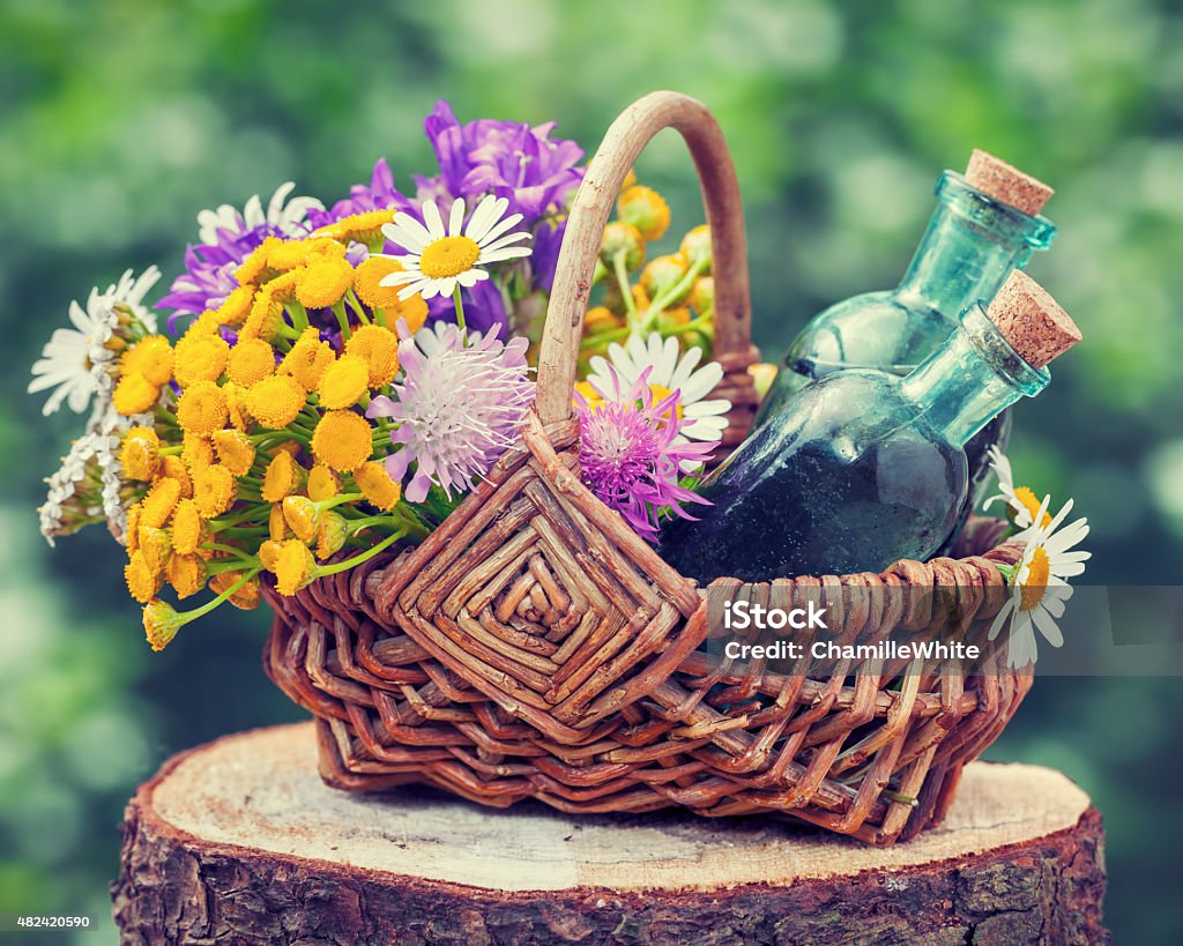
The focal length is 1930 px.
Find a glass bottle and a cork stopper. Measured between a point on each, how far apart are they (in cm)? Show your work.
Glass bottle: at (870, 455), depth: about 41.4 cm
Cork stopper: at (1032, 320), depth: about 40.3 cm
Difference across the image: about 4.3 cm
Depth difference = 41.4 - 40.3 = 1.1 cm
Distance = sqrt(difference across the image^2 + depth difference^2) = sqrt(4.3^2 + 1.1^2) = 4.4 cm
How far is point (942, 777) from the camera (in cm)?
43.3
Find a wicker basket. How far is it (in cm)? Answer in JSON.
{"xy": [619, 625], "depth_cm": 39.3}
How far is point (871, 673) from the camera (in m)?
0.403
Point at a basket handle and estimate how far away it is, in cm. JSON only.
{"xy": [596, 220], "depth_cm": 41.0}
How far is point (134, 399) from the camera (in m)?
0.421
